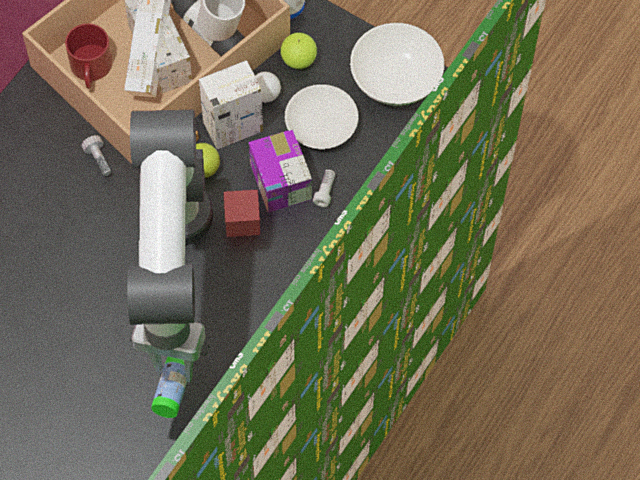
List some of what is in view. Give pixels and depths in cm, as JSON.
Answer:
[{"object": "bolt", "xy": [94, 149], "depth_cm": 348.9}, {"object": "ball", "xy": [268, 86], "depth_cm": 352.0}]

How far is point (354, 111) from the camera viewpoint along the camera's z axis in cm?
352.7

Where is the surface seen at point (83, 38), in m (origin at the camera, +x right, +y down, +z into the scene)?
(-0.452, -0.385, 3.586)

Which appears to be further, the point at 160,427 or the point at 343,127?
the point at 343,127

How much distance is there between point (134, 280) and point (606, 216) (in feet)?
5.843

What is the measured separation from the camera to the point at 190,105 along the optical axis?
3499mm

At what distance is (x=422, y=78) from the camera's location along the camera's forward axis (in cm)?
358.1

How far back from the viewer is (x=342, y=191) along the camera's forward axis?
11.432 ft

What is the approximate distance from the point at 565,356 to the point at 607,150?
0.549 meters

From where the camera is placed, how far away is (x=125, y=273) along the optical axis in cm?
340.9

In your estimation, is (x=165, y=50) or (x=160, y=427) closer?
(x=160, y=427)

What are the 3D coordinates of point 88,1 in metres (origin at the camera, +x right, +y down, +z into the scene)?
(-0.441, -0.454, 3.574)

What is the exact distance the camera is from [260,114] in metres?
3.478

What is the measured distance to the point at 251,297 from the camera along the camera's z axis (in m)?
3.390

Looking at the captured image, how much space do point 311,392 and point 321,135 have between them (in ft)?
1.793

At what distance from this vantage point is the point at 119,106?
3.557 m

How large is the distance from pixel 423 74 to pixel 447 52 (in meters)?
1.057

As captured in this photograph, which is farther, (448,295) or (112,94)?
(448,295)
